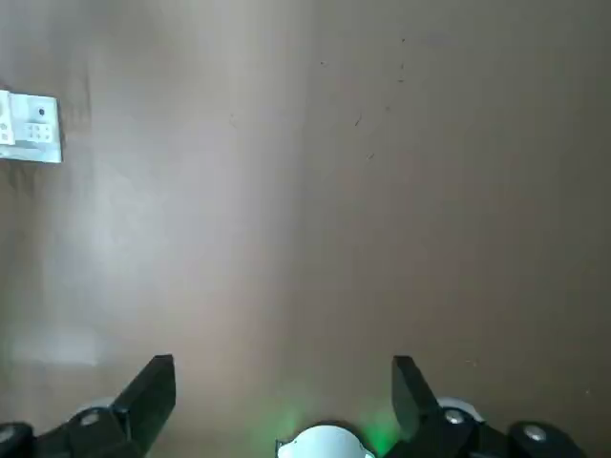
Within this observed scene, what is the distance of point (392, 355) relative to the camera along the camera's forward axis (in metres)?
0.66

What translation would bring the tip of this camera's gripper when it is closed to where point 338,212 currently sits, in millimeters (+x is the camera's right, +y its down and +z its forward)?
(59, -84, 440)

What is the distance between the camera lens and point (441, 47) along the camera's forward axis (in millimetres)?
530

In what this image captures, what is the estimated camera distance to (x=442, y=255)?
0.61 m

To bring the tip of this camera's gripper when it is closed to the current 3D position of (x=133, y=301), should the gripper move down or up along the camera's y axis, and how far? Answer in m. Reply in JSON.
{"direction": "down", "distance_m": 0.071}

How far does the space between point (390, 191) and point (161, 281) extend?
1.359 feet

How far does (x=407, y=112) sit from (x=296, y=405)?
553mm

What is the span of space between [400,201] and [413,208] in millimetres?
24

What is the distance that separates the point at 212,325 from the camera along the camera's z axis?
2.148 feet

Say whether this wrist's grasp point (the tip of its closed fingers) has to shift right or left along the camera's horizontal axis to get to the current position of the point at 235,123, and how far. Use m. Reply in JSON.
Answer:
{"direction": "left", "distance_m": 0.101}

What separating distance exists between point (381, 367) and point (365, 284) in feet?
0.54

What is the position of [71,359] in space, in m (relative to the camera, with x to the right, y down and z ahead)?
(-0.438, 0.240, 0.682)

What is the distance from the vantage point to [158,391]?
4.86 inches

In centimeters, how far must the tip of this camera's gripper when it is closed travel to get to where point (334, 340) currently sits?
52.0

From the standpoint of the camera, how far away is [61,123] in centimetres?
57.4

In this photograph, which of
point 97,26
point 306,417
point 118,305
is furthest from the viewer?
point 306,417

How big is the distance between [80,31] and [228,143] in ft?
0.87

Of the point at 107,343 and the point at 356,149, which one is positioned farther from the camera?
the point at 107,343

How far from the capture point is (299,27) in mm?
530

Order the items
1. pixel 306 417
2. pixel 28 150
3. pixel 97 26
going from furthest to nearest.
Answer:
pixel 306 417 → pixel 28 150 → pixel 97 26

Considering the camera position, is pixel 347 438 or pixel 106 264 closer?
pixel 106 264

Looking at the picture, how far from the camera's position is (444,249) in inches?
23.83

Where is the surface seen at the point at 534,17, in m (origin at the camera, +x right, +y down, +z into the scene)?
(0.320, -0.300, 0.516)

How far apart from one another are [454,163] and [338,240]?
218mm

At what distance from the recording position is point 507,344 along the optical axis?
644mm

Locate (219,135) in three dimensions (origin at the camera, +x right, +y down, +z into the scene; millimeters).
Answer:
(-136, -148, 572)
